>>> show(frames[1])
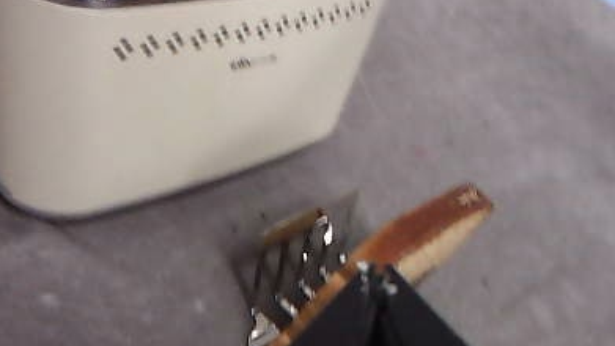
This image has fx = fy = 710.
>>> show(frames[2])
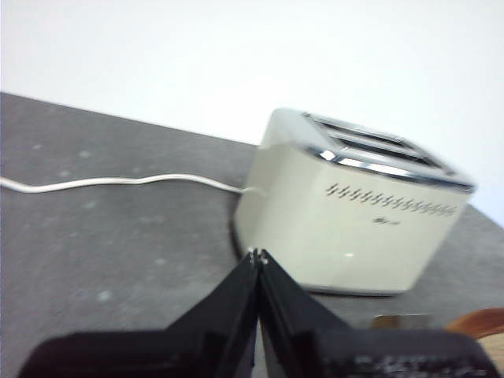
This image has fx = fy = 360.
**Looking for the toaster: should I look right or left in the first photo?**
Left

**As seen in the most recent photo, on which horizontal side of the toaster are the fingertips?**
Left

